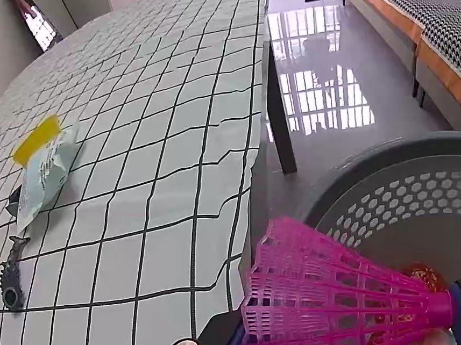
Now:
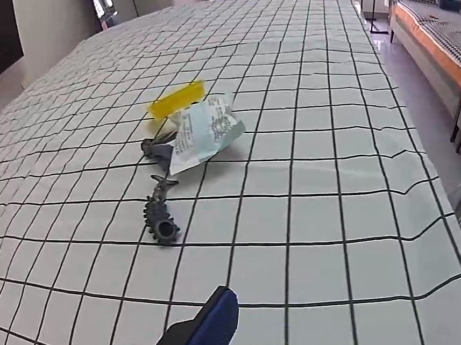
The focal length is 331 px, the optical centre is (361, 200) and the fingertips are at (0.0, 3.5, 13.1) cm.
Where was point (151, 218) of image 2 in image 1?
[3, 286]
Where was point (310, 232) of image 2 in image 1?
[110, 288]
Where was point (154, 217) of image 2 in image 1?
[3, 285]
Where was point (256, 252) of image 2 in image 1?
[68, 316]
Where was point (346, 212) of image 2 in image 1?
[146, 256]
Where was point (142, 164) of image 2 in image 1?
[11, 222]
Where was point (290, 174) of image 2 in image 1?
[106, 212]
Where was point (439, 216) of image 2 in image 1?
[227, 257]
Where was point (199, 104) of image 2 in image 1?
[46, 146]
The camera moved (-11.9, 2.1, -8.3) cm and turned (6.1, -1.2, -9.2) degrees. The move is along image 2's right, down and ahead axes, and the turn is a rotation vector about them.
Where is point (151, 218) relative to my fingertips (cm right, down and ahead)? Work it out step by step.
Match in image 1: (3, 286)
Lens distortion: too large to triangulate
Estimated depth: about 20.9 cm
Right of the camera: about -15.6 cm
Down from the camera: about 1.3 cm
From the fingertips = (right, down, depth) - fingertips = (-15.6, 1.3, 20.9) - (0.0, 3.5, 13.1) = (-15.6, -2.2, 7.8) cm
Between the fingers? no
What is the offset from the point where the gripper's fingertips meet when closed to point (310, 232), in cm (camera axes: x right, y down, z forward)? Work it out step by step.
Match in image 1: (110, 288)
Lens distortion: too large to triangulate
Estimated depth: about 23.1 cm
Right of the camera = (x - centre x) * depth / focal length = (310 - 361) * 23.1 / 331 = -3.6 cm
Down from the camera = (y - centre y) * depth / focal length = (232 - 200) * 23.1 / 331 = 2.2 cm
From the fingertips = (right, down, depth) - fingertips = (-3.6, 2.2, 23.1) - (0.0, 3.5, 13.1) = (-3.6, -1.3, 10.0) cm
Between the fingers? no
